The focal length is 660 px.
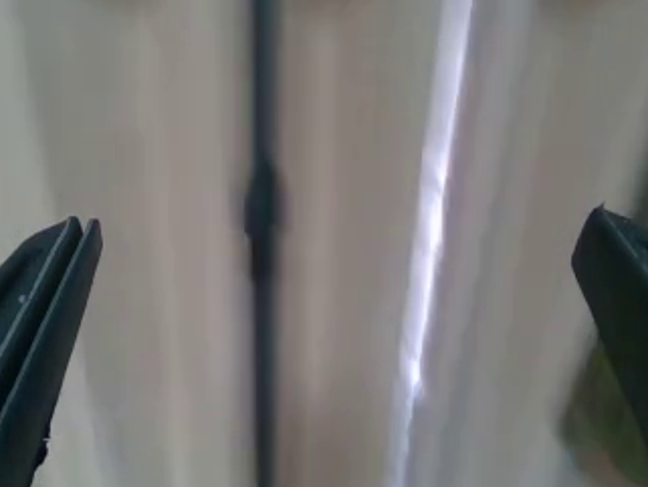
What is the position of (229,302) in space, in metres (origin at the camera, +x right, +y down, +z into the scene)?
(-0.104, 0.063, 0.715)

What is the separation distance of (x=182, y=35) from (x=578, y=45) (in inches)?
13.78

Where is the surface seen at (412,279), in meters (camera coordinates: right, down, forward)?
(0.093, 0.039, 0.720)

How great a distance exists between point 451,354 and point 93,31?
0.517 meters

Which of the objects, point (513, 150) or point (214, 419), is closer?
point (513, 150)

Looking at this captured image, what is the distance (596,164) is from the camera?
26.47 inches

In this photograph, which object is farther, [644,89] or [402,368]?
[402,368]

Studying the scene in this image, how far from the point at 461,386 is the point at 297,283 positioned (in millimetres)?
257

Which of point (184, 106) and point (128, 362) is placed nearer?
point (184, 106)

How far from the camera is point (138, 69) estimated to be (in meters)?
0.605

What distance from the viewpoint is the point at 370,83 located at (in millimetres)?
613

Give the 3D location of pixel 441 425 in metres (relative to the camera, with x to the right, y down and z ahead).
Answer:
(0.148, 0.233, 0.854)

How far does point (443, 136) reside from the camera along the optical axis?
62.9cm

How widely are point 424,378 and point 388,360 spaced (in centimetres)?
5.4

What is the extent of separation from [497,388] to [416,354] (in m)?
0.142

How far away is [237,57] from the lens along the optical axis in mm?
565

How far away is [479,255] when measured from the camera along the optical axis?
0.715 m

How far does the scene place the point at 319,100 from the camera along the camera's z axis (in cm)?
62.8

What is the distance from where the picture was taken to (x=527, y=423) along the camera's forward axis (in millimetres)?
871

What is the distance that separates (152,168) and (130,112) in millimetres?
65

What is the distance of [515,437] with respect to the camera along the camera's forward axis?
889 millimetres
